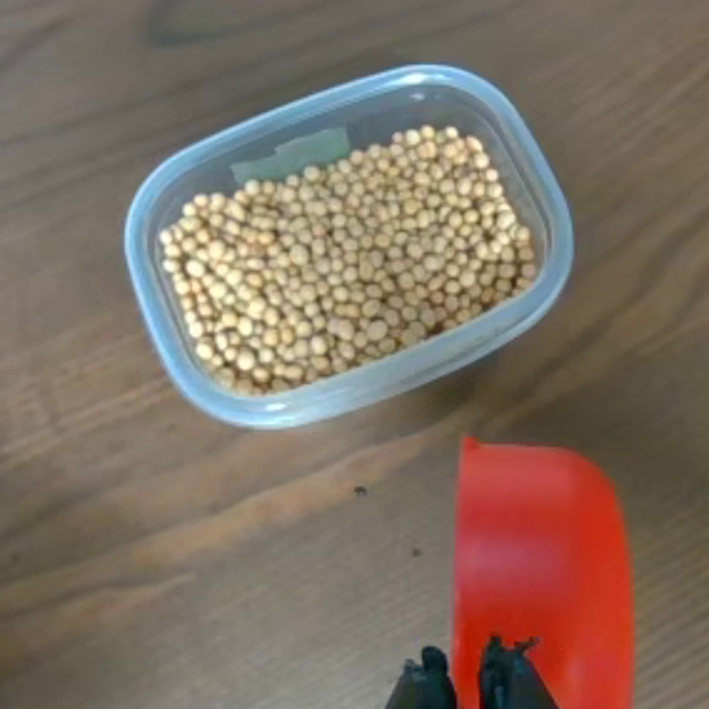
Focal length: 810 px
The range from the camera to the bowl located at (418, 96) is 32 cm.
The span of the bowl located at (418, 96) from edge to edge is 16 cm.
